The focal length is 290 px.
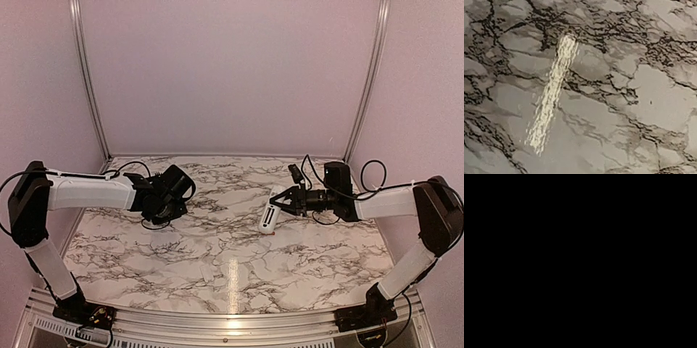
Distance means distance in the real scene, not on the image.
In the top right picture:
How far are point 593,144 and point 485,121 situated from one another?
0.071m

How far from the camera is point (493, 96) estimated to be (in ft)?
0.565

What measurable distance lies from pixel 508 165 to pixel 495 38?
0.082 metres

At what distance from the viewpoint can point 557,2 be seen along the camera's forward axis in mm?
192

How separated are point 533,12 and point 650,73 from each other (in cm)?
9.3

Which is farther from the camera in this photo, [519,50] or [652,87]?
[652,87]

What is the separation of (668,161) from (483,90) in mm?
138

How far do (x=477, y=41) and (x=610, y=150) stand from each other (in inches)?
4.47

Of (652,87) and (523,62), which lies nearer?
(523,62)

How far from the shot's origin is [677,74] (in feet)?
0.689

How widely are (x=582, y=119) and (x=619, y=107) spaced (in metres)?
0.027

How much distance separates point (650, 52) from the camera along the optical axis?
206mm

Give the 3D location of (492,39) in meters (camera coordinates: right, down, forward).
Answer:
(-0.057, -0.030, 0.176)

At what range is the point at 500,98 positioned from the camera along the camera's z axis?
173 mm

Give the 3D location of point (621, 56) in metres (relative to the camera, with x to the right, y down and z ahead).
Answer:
(0.029, -0.022, 0.199)

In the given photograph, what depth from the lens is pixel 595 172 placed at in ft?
0.602

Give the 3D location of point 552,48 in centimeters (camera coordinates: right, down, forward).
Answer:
(-1.8, -2.5, 18.6)

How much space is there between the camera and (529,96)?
0.178 metres

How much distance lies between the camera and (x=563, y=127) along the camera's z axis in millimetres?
182

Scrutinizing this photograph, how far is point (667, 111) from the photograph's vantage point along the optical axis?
20.4 cm
